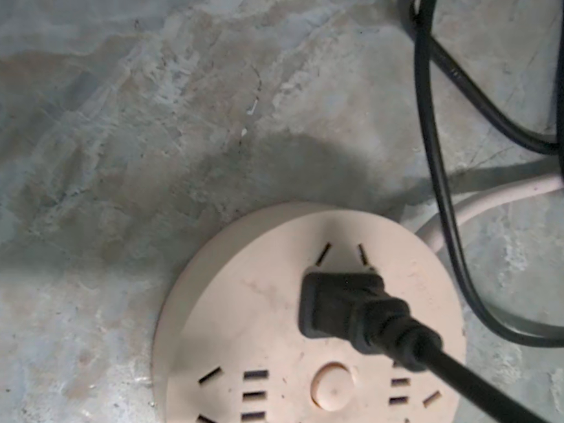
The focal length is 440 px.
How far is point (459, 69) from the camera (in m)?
0.160
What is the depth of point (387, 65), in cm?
15.9
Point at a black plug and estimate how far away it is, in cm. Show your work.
Pixel: (347, 309)
Edges: (301, 292), (440, 337)
Apparent span = √((440 - 301)² + (337 - 292)²) = 146 px
Physical span ≈ 4.1 cm
Distance = focal length × physical span / apparent span = 440 × 4.1 / 146 = 12.4 cm
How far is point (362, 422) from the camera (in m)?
0.147
